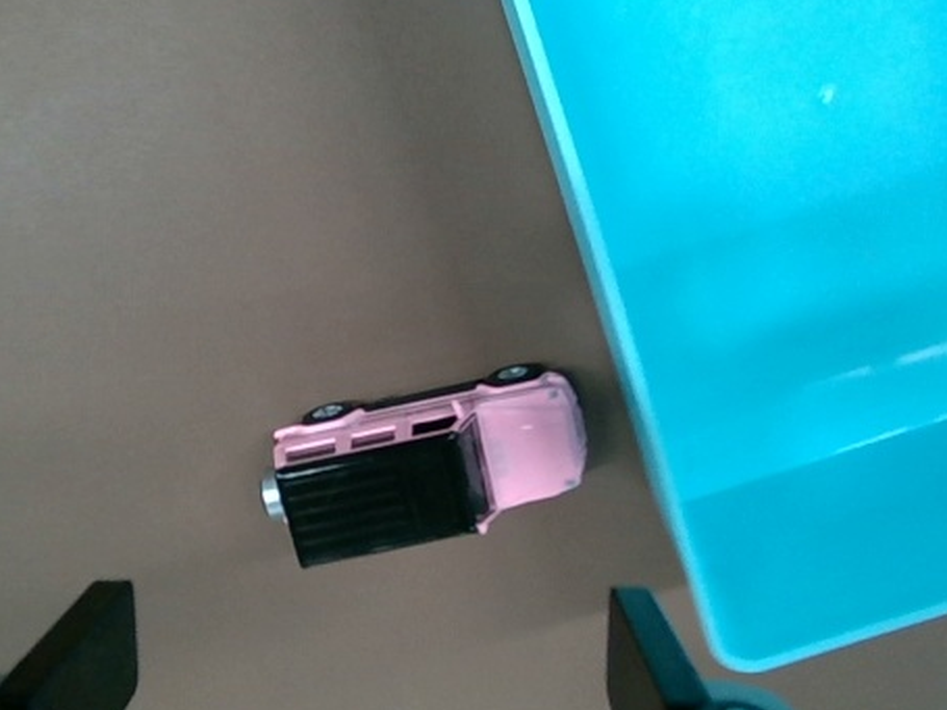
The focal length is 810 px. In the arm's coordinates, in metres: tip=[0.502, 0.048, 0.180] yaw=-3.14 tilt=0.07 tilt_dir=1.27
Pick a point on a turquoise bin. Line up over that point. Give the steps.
Turquoise bin: pixel (804, 23)
Where the gripper would land: (410, 370)
Offset right in the image ≈ 0.157 m
Offset up in the image ≈ 0.140 m
Image right, in the arm's axes = (cos(yaw), sin(yaw)) = (cos(-3.14), sin(-3.14)) = (-1.000, -0.002)
Image up, in the arm's axes = (-sin(yaw), cos(yaw)) = (0.002, -1.000)
Move = offset right · image right + offset up · image up = 0.157 · (-1.000, -0.002) + 0.140 · (0.002, -1.000) = (-0.157, -0.140) m
New position = tip + move = (0.502, 0.048) + (-0.157, -0.140) = (0.345, -0.092) m
Length of the move = √((-0.157)² + (-0.140)²) = 0.210 m
Already lined up (within 0.02 m)? 0.210 ≥ 0.02, so no
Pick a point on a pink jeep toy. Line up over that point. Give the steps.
Pink jeep toy: pixel (400, 471)
Where the gripper would land: (410, 370)
Offset right in the image ≈ -0.002 m
Offset up in the image ≈ -0.027 m
Image right, in the arm's axes = (cos(yaw), sin(yaw)) = (cos(-3.14), sin(-3.14)) = (-1.000, -0.002)
Image up, in the arm's axes = (-sin(yaw), cos(yaw)) = (0.002, -1.000)
Move = offset right · image right + offset up · image up = -0.002 · (-1.000, -0.002) + (-0.027) · (0.002, -1.000) = (0.002, 0.027) m
New position = tip + move = (0.502, 0.048) + (0.002, 0.027) = (0.504, 0.075) m
Length of the move = √(0.002² + 0.027²) = 0.027 m
Already lined up (within 0.02 m)? 0.027 ≥ 0.02, so no
